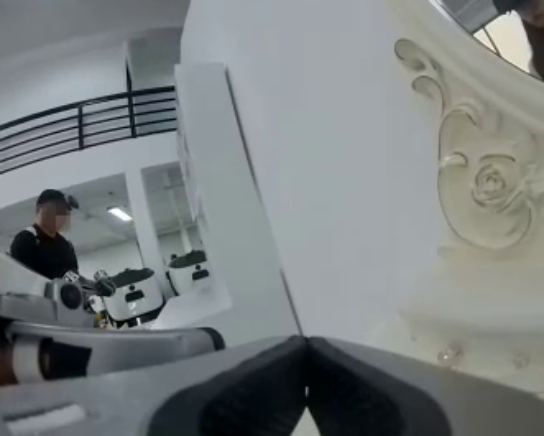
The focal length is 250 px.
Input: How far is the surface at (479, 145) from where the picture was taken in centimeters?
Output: 22.5
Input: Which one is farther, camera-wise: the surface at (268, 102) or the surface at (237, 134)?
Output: surface at (237, 134)
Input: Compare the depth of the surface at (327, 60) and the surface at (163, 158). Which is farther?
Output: surface at (163, 158)
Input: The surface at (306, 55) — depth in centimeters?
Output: 55.3
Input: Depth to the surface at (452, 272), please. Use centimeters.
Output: 29.5
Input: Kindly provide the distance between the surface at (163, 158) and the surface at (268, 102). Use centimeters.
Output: 269.8
